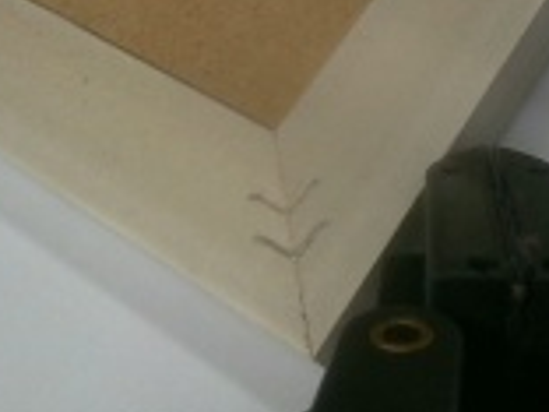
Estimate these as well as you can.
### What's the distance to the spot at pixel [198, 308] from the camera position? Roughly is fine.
0.10 m

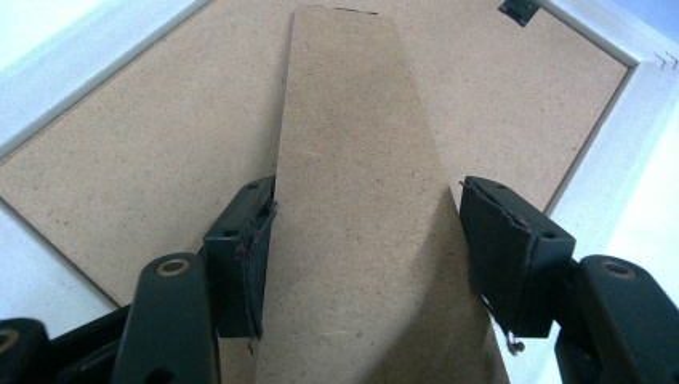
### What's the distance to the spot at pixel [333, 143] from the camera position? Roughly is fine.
0.09 m

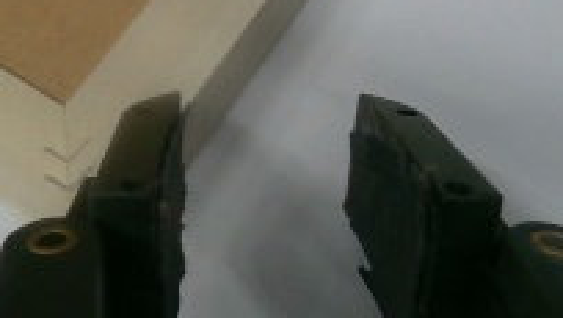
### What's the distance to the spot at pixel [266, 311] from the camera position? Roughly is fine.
0.12 m

